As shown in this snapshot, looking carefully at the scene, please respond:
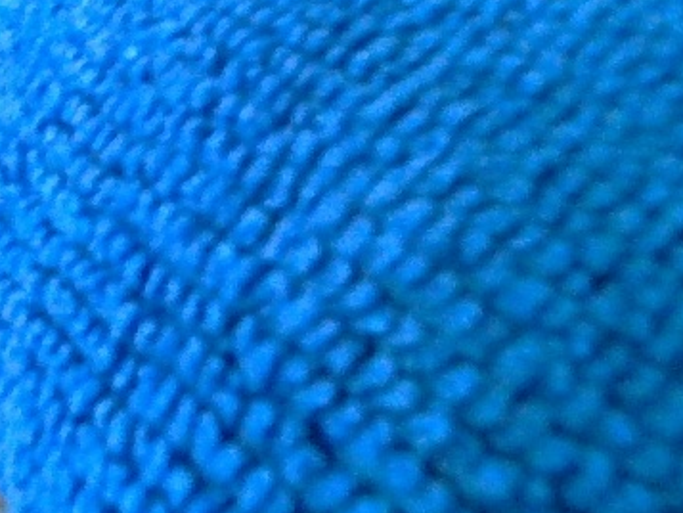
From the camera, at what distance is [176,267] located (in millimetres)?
66

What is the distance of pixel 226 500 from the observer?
0.059 metres

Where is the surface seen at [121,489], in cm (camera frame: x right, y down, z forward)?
(-1.8, 1.9, 6.3)

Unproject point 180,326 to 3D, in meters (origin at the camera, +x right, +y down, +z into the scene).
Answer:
(-0.014, 0.006, 0.065)

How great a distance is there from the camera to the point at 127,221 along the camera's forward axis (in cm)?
6.9

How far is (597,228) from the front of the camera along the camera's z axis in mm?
61

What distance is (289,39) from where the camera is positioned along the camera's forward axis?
6.7 cm

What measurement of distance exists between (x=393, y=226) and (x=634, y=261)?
1.8 centimetres

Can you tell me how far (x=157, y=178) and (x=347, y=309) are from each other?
2.2cm

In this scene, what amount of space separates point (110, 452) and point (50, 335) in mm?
13

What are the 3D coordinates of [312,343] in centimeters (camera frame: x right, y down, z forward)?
(-0.2, 0.7, 6.1)

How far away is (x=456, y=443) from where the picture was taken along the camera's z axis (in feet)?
0.185

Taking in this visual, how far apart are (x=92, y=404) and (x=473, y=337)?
3.4 centimetres

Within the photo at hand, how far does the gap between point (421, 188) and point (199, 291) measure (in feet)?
0.067

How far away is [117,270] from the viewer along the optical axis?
6.8cm

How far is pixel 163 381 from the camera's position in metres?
0.064

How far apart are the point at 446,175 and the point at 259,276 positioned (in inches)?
0.69

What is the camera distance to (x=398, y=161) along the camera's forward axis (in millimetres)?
64
